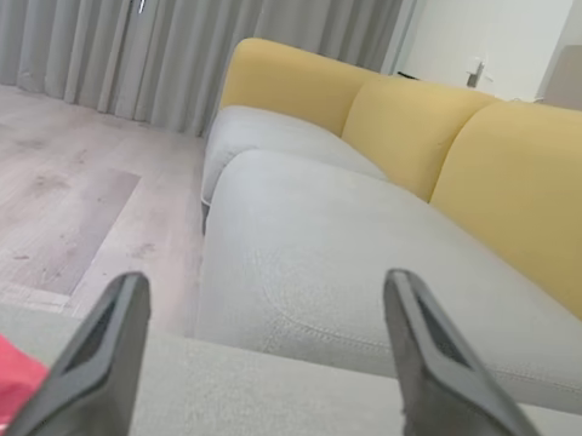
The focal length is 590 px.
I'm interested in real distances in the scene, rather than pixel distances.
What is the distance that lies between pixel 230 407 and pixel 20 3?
357.3cm

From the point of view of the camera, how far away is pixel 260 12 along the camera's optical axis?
11.538 feet

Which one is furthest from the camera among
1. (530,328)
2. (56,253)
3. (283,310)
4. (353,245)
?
(56,253)

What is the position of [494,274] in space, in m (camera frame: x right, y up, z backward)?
(0.335, -0.094, -0.992)

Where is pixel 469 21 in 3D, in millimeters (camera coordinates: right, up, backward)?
(758, 835, -2590)

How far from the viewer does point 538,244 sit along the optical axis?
3.899ft

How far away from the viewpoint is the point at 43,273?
4.256 ft

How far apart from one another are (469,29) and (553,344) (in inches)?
82.05

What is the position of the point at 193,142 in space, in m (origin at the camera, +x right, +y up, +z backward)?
(-0.552, 0.427, -3.372)

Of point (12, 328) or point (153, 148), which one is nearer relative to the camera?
point (12, 328)

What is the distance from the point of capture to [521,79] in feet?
6.70

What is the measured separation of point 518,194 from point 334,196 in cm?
43.9

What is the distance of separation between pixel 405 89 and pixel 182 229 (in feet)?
3.22

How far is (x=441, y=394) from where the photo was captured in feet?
0.26

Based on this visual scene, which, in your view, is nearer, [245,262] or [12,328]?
[12,328]

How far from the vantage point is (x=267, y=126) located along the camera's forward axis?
214.6 centimetres

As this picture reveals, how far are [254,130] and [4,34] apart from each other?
84.74 inches

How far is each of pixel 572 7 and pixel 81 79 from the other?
263.9 cm

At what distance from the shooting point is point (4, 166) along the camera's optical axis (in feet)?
6.46

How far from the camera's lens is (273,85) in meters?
2.83

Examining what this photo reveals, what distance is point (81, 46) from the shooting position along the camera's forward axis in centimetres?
342.8

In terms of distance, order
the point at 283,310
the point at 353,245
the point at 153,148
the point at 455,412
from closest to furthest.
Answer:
the point at 455,412 < the point at 283,310 < the point at 353,245 < the point at 153,148

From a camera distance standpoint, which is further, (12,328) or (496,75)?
(496,75)
